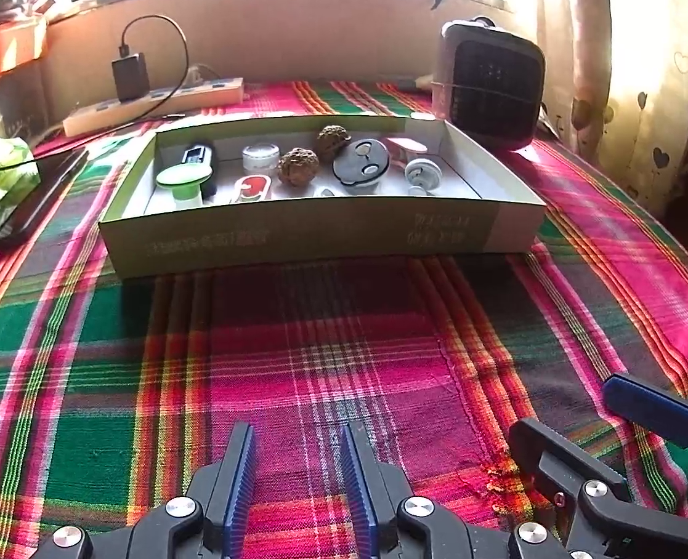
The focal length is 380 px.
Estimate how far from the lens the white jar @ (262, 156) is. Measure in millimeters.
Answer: Around 256 mm.
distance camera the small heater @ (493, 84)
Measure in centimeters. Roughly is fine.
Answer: The small heater @ (493, 84) sits about 32 cm away.
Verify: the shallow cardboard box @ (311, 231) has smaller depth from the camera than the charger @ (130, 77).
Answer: yes
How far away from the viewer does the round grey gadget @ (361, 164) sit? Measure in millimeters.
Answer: 256 mm or so.
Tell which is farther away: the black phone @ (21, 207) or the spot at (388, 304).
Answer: The black phone @ (21, 207) is deeper.
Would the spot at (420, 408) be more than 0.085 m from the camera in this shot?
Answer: yes
